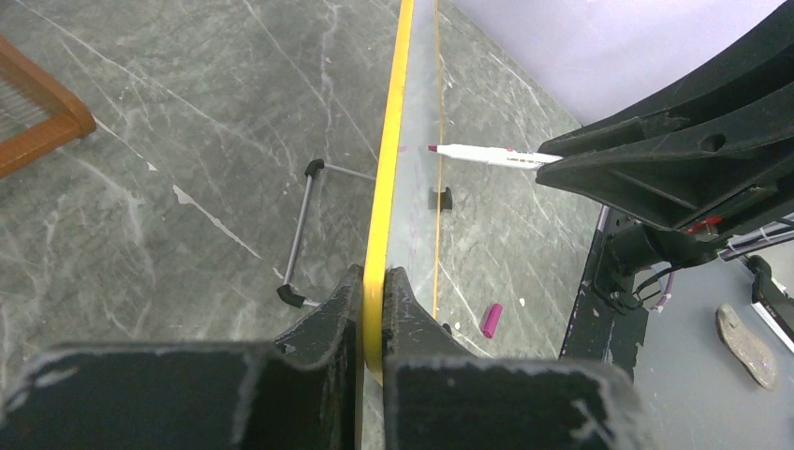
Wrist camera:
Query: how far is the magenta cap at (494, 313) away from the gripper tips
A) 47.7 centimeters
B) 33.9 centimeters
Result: B)
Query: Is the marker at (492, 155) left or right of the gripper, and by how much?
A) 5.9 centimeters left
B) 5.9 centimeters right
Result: B)
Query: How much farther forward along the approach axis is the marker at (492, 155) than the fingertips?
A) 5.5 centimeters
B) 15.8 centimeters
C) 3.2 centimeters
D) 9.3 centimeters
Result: D)
